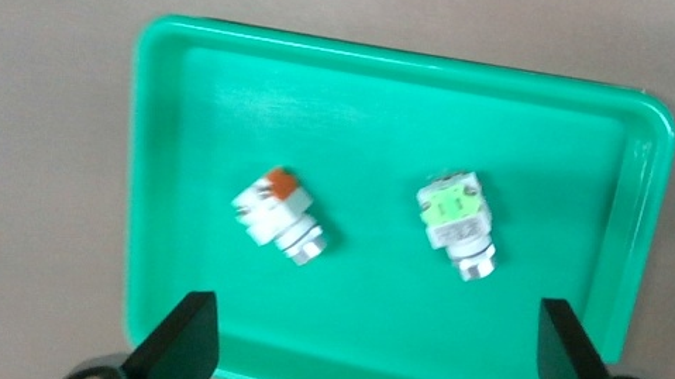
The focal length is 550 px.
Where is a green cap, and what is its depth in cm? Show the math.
Pixel: (454, 213)
Edges: (442, 177), (478, 278)
Size in pixels = sqrt((478 - 442)**2 + (278 - 177)**2) = 107 px
Physical size ~ 6.6 cm
Distance from the camera = focal length * physical size / size in pixels = 550 * 6.6 / 107 = 33.9 cm
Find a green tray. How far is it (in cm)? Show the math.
Pixel: (382, 116)
Edges: (128, 197), (640, 280)
Size in pixels = sqrt((640 - 128)**2 + (280 - 197)**2) = 519 px
Physical size ~ 33.7 cm
Distance from the camera = focal length * physical size / size in pixels = 550 * 33.7 / 519 = 35.7 cm
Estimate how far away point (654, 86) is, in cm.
33.4
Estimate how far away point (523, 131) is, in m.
0.35
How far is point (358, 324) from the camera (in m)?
0.39
